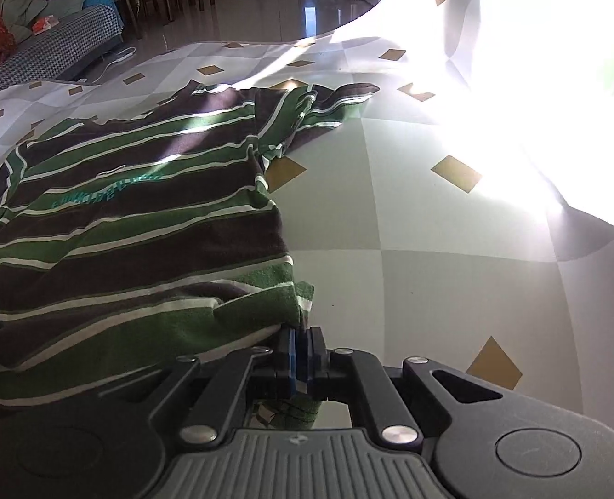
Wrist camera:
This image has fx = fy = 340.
- the striped shirt located at (134, 228) observed depth (centimetres): 25.9
- camera proximity point (457, 404) vs point (571, 249): point (457, 404)
- distance from camera to point (515, 343) (centimetres): 19.7
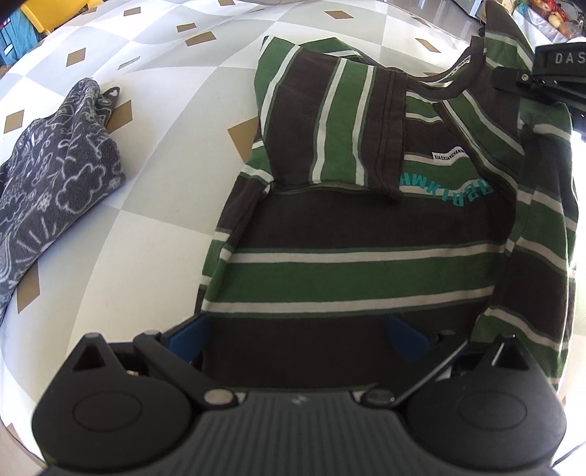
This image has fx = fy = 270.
- point (353, 223) observed depth (centimetres): 17.9
- camera proximity point (118, 88) vs the teal lettering located at (457, 199): teal lettering located at (457, 199)
- distance from camera to point (422, 99) (centimetres): 23.0
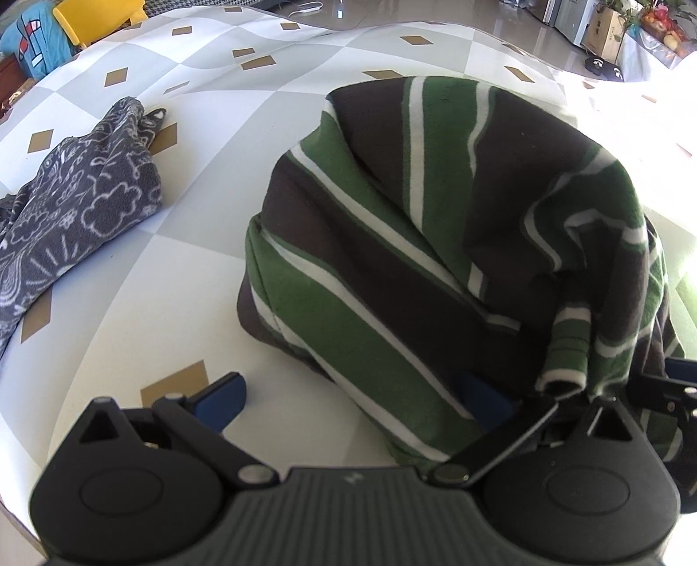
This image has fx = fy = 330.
- point (351, 370) observed depth (centimetres): 11.8
- camera proximity point (559, 184) vs point (307, 443): point (559, 184)
- distance from camera to point (192, 152) (centimetres): 24.9
